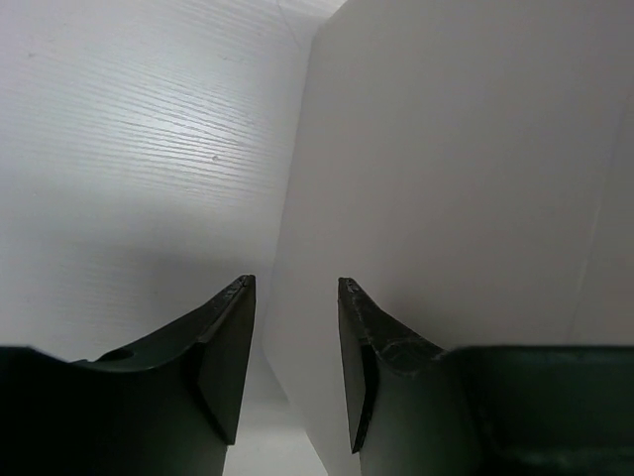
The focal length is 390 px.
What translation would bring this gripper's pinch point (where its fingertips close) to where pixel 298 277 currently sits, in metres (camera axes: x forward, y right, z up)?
(0.097, -0.001, -0.006)

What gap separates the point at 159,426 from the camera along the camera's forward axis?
0.062 meters

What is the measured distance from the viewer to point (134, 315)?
271 millimetres

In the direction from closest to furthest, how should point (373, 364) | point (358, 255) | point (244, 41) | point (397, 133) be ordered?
point (373, 364)
point (397, 133)
point (358, 255)
point (244, 41)

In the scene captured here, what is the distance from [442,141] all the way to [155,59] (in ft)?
0.684

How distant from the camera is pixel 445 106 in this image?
0.425 feet

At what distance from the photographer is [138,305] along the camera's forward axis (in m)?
0.271

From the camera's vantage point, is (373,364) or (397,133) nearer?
(373,364)

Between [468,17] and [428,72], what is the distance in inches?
0.85

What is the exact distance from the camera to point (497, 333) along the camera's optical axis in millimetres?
101

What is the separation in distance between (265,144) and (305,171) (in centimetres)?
4.6

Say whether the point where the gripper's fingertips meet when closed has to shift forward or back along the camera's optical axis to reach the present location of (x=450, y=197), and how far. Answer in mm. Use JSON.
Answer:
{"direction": "back", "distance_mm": 27}

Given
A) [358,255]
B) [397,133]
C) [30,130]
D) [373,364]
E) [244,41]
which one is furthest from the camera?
[244,41]

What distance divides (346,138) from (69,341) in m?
0.225

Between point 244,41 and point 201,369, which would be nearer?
point 201,369

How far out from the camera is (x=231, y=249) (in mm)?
287

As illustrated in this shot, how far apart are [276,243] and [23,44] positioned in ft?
0.655

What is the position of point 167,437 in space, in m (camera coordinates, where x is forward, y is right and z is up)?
(0.066, -0.024, -0.033)

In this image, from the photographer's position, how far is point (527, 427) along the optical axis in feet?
0.099

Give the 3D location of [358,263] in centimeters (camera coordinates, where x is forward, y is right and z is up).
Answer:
(17.5, 2.2, -1.0)

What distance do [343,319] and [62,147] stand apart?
0.221m

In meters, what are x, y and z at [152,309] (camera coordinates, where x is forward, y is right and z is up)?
(0.275, -0.112, -0.048)

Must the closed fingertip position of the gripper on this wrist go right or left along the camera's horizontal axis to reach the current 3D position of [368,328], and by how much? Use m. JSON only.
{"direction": "right", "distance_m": 0.019}

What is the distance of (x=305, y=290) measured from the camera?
0.233 m

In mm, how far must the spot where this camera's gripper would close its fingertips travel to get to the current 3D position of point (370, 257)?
36

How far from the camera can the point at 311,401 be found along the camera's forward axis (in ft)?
0.692
